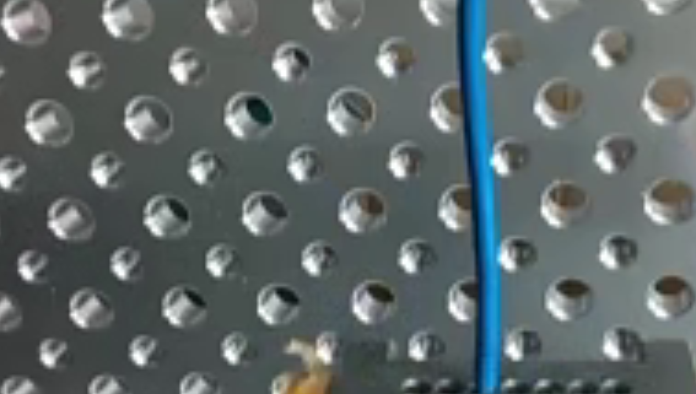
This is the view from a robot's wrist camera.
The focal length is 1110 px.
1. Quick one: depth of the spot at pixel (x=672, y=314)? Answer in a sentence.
I'd estimate 216 mm.
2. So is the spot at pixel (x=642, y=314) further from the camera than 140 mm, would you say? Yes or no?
Yes.
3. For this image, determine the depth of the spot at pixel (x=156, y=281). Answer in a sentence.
I'd say 235 mm.
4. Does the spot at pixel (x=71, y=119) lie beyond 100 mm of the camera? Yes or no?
Yes.
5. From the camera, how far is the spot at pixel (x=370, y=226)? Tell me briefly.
About 224 mm.
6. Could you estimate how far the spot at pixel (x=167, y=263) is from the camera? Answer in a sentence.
It's roughly 233 mm from the lens.
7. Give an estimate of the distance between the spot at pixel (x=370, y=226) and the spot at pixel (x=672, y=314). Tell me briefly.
Approximately 64 mm.
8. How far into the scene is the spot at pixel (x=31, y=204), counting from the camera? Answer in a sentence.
I'd say 236 mm.
